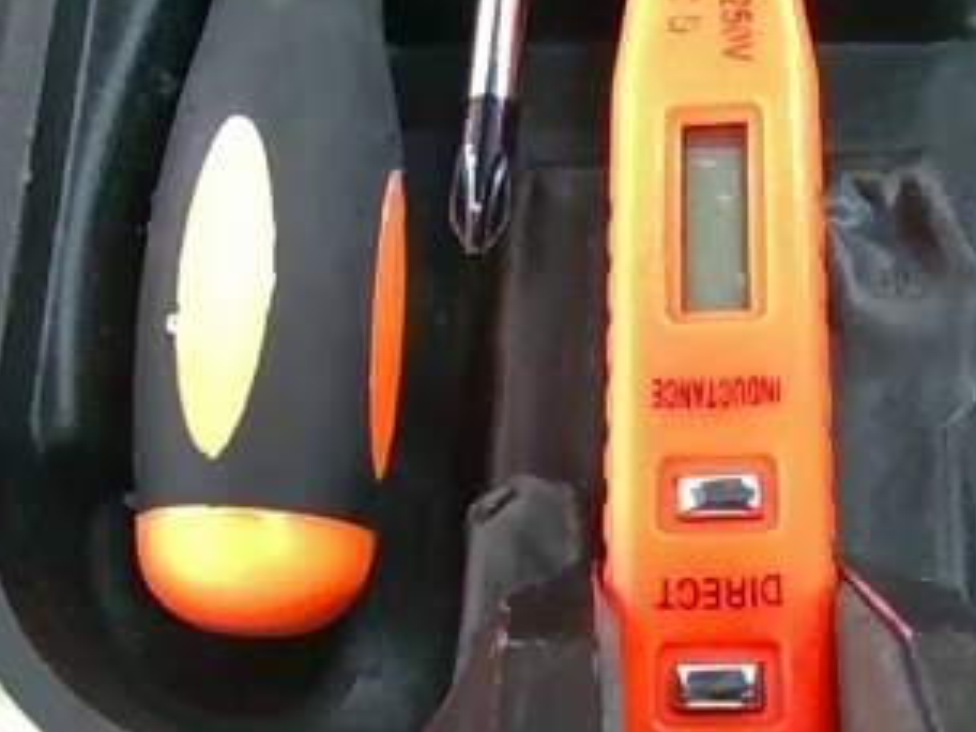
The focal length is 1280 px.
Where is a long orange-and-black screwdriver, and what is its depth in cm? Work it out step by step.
Position in the image: (261, 271)
Edges: (158, 197), (399, 197)
Span in pixels = 399 - 158 = 241 px
True span ≈ 2.2 cm
Depth = focal length * true span / span in pixels = 1280 * 2.2 / 241 = 11.7 cm
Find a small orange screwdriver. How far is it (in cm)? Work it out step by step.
Position in the image: (698, 303)
Edges: (608, 284), (826, 284)
Span in pixels = 826 - 608 = 218 px
True span ≈ 1.6 cm
Depth = focal length * true span / span in pixels = 1280 * 1.6 / 218 = 9.4 cm
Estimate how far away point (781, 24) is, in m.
0.098
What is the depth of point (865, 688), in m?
0.081
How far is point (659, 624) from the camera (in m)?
0.089
